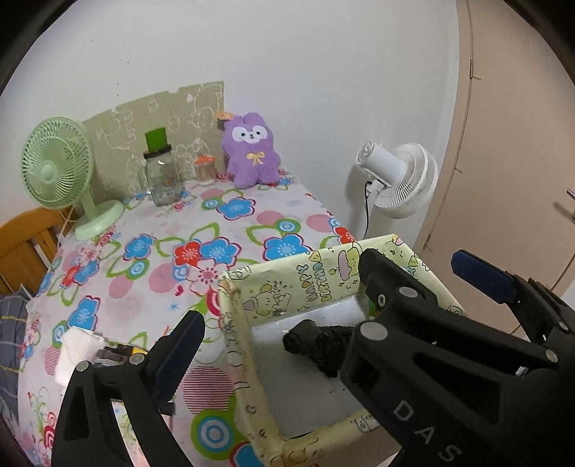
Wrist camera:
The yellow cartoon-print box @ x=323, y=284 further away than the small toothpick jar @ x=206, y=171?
No.

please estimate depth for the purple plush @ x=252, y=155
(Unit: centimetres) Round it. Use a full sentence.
Along the camera's viewing axis, the purple plush @ x=252, y=155 is 50 cm out.

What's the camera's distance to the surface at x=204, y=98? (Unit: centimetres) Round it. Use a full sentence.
From where the picture was taken, the surface at x=204, y=98 is about 47 cm away.

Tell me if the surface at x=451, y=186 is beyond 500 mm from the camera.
Yes.

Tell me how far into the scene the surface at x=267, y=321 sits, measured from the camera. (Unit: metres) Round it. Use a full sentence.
Looking through the camera, the surface at x=267, y=321 is about 0.24 m away.

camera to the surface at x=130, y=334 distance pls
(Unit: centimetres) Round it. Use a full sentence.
The distance between the lens and the surface at x=130, y=334 is 23 cm.

